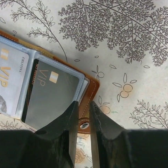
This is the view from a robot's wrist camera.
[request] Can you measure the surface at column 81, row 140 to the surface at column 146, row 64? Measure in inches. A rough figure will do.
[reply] 5 inches
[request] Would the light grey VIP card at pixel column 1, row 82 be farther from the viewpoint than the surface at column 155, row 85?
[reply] Yes
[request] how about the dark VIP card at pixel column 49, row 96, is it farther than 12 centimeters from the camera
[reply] Yes
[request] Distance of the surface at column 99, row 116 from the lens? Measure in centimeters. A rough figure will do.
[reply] 10 centimeters
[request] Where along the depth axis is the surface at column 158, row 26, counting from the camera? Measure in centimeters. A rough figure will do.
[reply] 14 centimeters
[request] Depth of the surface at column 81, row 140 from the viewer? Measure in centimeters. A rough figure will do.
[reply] 19 centimeters
